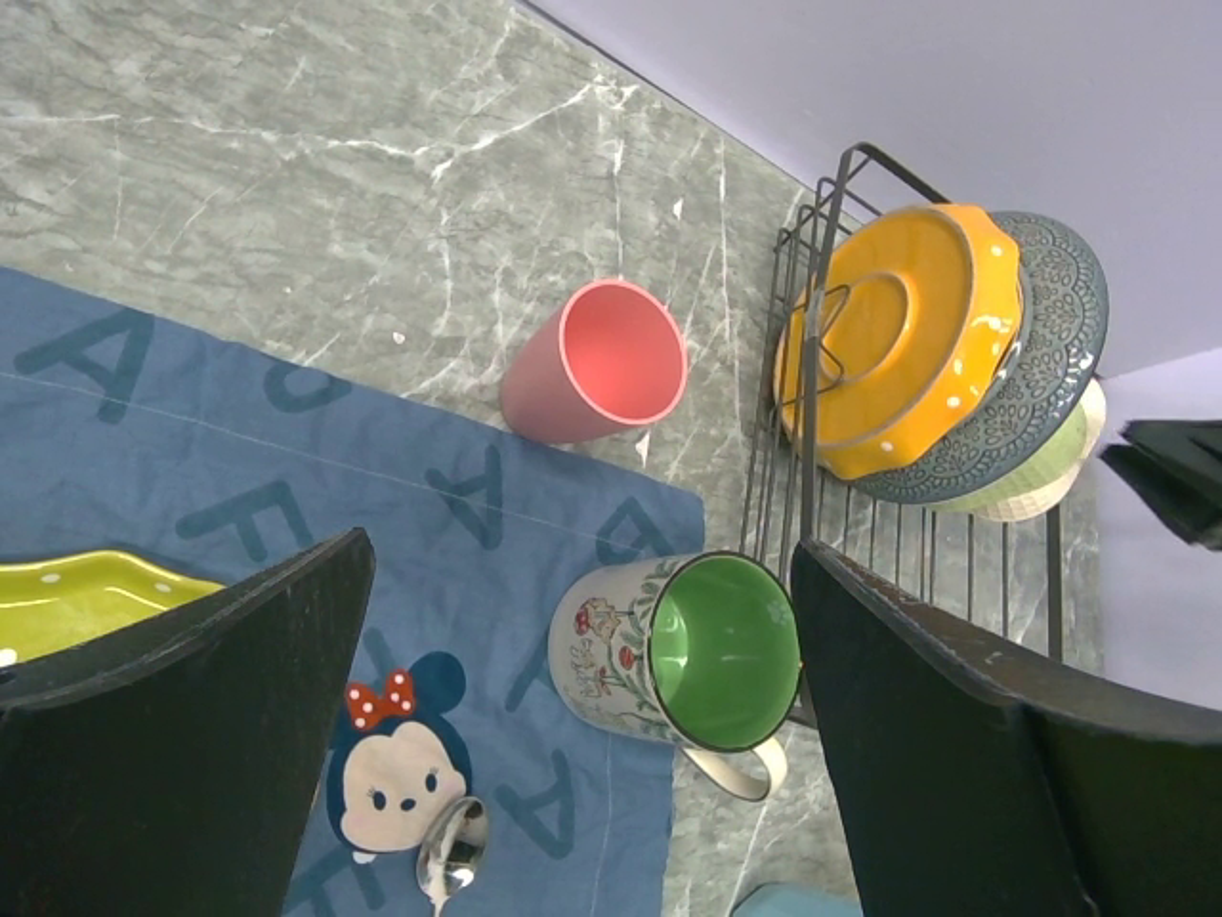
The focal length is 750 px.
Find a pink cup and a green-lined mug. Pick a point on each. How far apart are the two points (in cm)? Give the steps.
Pink cup: at (600, 371), depth ≈ 45.0 cm
Green-lined mug: at (673, 650), depth ≈ 47.0 cm
Difference across the image ≈ 17.9 cm
Depth difference = 47.0 - 45.0 = 2.0 cm
Straight-line distance = √(difference across the image² + depth difference²) = √(17.9² + 2.0²) = 18.0 cm
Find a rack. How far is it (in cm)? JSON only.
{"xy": [974, 568], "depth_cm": 68.8}
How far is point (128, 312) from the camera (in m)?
0.36
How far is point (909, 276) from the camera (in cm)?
48.4
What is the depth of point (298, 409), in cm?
39.4
